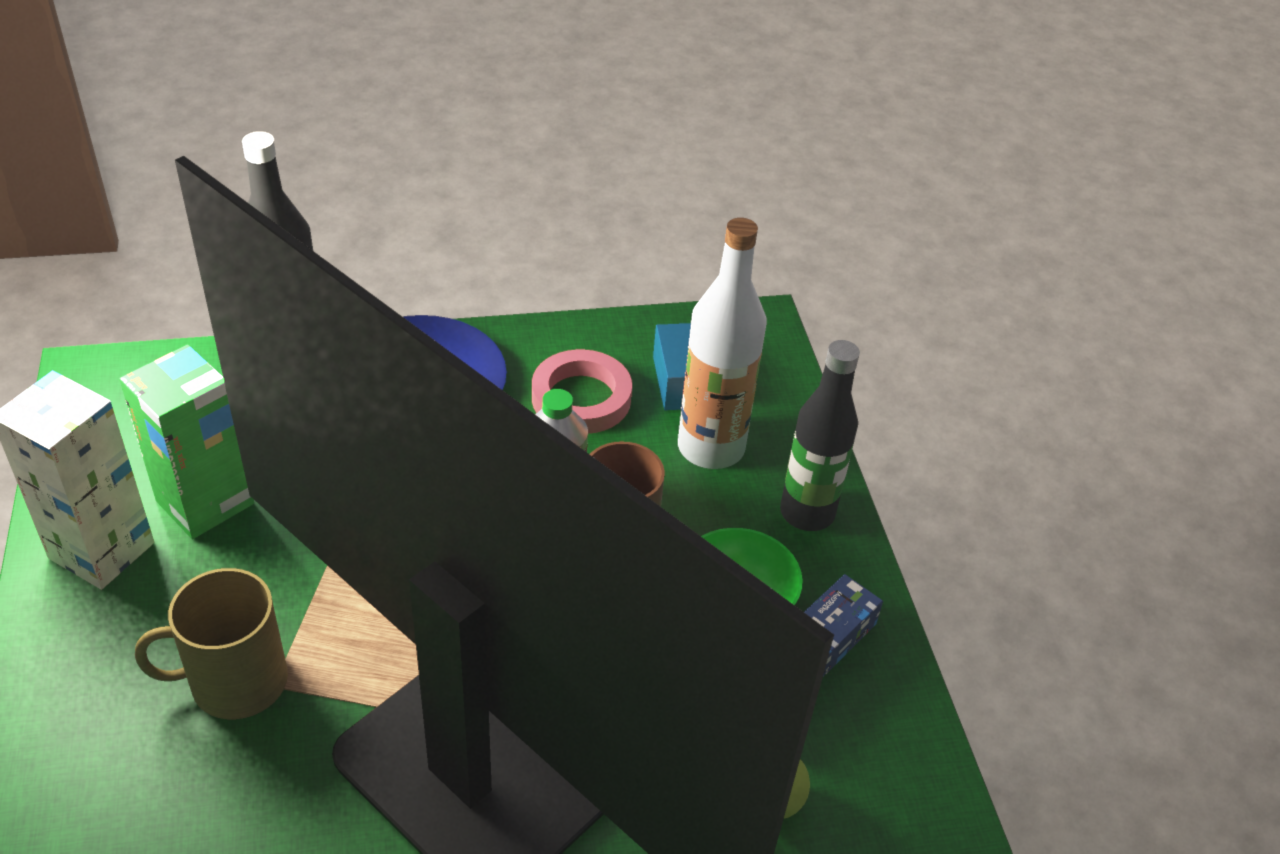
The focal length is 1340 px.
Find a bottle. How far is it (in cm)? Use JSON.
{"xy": [822, 444], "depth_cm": 132.5}
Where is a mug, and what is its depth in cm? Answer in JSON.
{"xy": [219, 621], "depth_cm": 124.3}
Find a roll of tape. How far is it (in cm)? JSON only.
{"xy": [590, 368], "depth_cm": 155.5}
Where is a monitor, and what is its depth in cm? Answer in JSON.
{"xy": [501, 580], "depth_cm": 94.3}
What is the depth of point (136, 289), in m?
2.877
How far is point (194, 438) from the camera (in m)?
1.283
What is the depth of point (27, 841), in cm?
112.6
